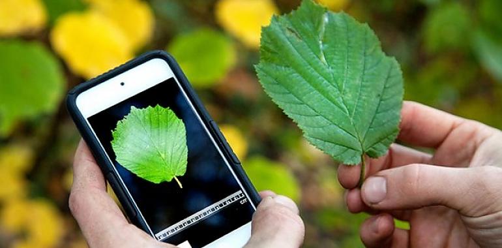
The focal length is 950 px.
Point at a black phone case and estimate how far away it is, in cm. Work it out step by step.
Pixel: (103, 156)
Opposite edges: (68, 94), (259, 198)
Span in the image = √((259 - 68)² + (198 - 94)²) = 217 px
Physical span ≈ 11.3 cm
Depth = focal length × physical span / span in the image = 950 × 11.3 / 217 = 49.5 cm
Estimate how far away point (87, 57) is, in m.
0.657
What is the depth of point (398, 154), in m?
0.577
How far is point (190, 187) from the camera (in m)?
0.495
